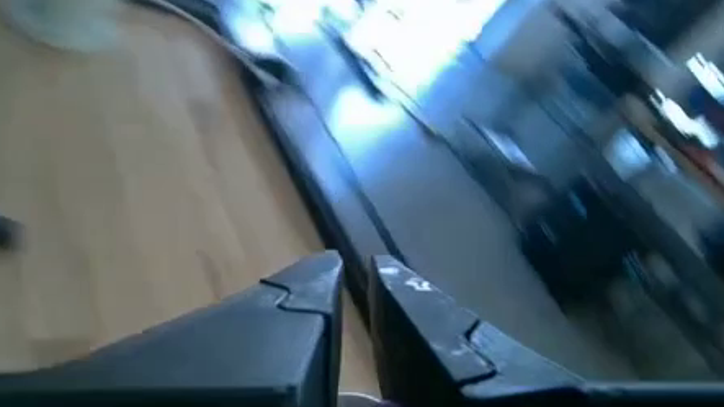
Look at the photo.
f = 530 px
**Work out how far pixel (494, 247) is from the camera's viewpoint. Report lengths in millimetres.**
2750 millimetres

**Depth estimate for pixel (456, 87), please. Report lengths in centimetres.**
387.1 centimetres

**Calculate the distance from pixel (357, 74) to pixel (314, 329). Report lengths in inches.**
133.9 inches

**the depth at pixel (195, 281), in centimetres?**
40.7 centimetres

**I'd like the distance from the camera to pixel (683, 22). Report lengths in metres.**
3.379 metres

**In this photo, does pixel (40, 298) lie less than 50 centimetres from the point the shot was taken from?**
yep

